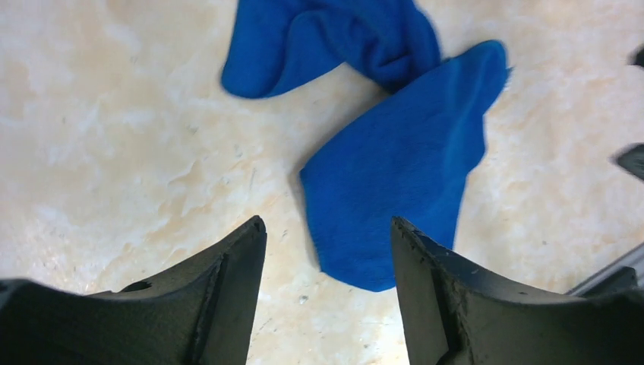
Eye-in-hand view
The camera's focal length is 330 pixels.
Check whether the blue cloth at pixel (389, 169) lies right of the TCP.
yes

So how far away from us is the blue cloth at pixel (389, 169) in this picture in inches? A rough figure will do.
11in

